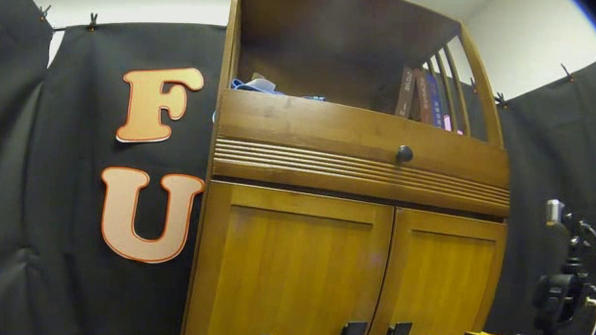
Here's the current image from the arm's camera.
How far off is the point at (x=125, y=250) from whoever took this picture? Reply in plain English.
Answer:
The depth of the point at (x=125, y=250) is 82 cm.
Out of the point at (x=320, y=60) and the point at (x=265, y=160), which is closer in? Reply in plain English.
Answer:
Checking the point at (x=320, y=60) against the point at (x=265, y=160), the one with less depth is the point at (x=265, y=160).
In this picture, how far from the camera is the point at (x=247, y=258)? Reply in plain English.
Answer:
From the lens, the point at (x=247, y=258) is about 40 cm away.
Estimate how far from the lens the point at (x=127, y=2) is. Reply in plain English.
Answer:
The point at (x=127, y=2) sits 105 cm from the camera.
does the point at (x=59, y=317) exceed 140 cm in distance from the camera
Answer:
No
